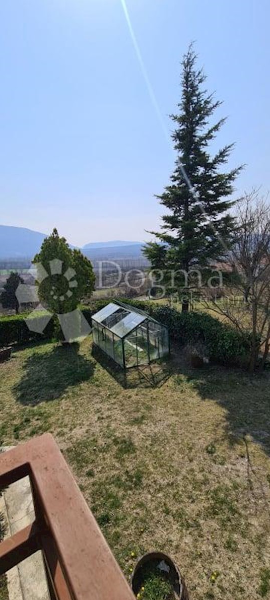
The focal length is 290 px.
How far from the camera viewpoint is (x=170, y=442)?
674cm

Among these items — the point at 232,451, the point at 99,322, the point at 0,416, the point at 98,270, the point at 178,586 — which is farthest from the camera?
the point at 98,270

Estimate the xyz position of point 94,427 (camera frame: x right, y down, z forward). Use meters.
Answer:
(-1.03, 3.30, 7.37)

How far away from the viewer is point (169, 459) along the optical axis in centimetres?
618

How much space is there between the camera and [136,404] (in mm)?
8468

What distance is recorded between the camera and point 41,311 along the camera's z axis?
52.9 ft

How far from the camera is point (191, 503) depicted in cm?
513

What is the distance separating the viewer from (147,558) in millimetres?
3880

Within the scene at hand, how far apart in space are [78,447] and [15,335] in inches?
365

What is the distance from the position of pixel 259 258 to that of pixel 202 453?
6.04 m

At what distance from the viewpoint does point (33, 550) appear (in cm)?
128

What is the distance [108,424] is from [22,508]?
2889 mm

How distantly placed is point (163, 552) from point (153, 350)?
8128mm

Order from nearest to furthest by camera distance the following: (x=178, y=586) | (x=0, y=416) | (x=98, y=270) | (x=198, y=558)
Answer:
(x=178, y=586)
(x=198, y=558)
(x=0, y=416)
(x=98, y=270)

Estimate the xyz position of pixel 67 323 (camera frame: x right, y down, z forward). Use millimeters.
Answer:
(-3145, 1102, 13278)

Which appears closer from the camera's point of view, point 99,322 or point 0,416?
point 0,416

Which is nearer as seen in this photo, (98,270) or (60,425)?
(60,425)

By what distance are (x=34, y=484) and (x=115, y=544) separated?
4329mm

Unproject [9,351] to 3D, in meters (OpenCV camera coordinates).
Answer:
(-5.63, 2.34, 12.86)

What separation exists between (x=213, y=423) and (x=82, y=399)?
12.9ft

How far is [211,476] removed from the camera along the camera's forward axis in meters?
5.71

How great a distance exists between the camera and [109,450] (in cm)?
653
